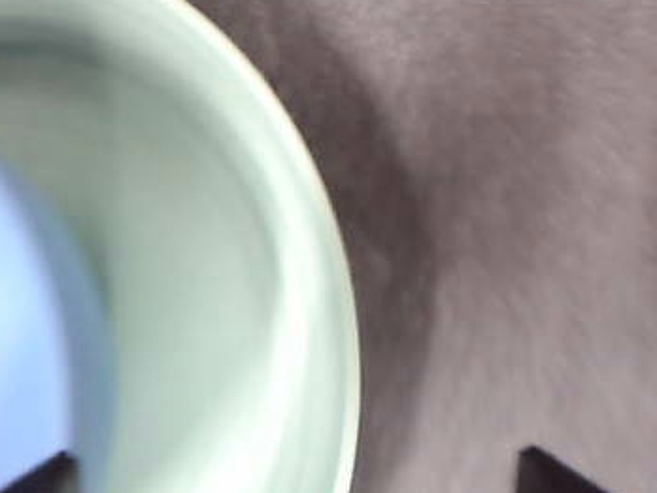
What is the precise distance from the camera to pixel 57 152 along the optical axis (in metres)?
0.220

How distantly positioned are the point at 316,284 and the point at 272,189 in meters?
0.025

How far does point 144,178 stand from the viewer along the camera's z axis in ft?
0.699

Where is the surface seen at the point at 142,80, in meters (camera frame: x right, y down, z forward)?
(-0.046, -0.041, 0.212)

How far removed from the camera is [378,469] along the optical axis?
0.638ft

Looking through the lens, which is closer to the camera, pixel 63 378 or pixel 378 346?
pixel 63 378

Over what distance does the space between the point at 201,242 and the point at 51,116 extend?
0.055 metres

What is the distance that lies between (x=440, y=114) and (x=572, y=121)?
0.029 meters

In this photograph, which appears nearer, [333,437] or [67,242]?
[333,437]

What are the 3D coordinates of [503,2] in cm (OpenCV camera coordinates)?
(4.0, -5.6, 19.9)

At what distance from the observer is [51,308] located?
161 mm

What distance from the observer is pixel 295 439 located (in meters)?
0.189

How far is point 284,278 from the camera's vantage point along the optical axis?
19.6 cm

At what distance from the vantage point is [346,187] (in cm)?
20.3

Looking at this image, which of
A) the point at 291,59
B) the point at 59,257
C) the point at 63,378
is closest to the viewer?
the point at 63,378

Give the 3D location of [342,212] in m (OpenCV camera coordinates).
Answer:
(0.003, -0.008, 0.203)

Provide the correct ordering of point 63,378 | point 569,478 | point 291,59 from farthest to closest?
point 291,59 > point 63,378 > point 569,478

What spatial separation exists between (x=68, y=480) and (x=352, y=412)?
69 millimetres

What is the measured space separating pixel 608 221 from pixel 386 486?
7.7 centimetres

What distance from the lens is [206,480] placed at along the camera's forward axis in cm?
19.8

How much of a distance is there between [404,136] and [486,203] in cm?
2.4

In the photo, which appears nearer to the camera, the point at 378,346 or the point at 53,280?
the point at 53,280

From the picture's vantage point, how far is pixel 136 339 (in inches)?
8.25
